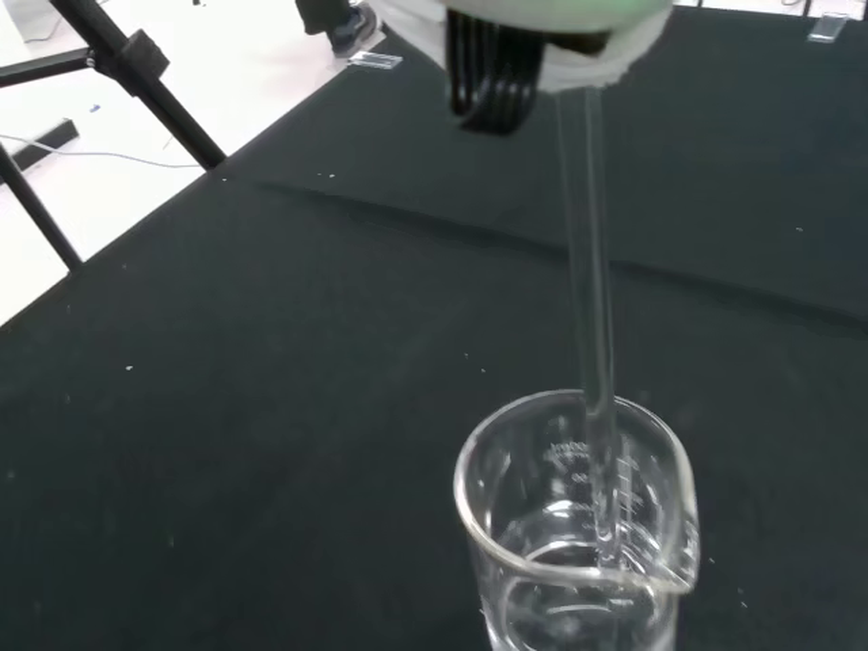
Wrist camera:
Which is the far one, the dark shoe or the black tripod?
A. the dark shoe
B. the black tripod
A
